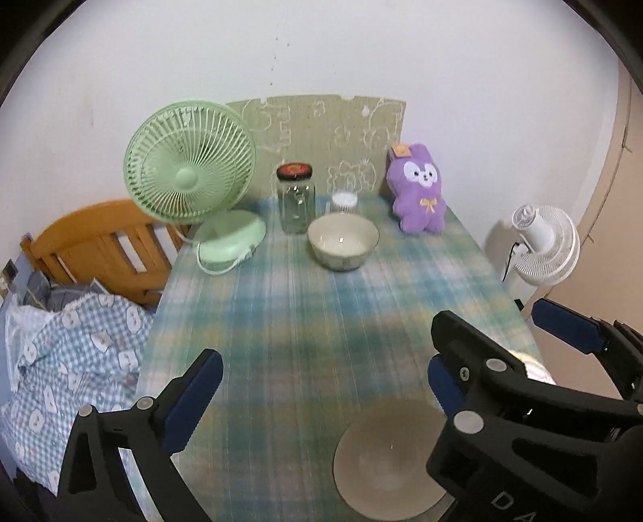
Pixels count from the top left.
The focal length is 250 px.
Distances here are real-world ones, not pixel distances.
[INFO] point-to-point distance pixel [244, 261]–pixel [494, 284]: 519 millimetres
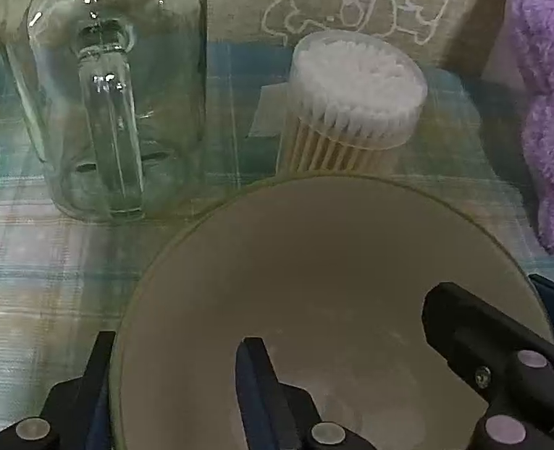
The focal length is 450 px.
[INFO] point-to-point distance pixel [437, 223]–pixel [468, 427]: 67 millimetres
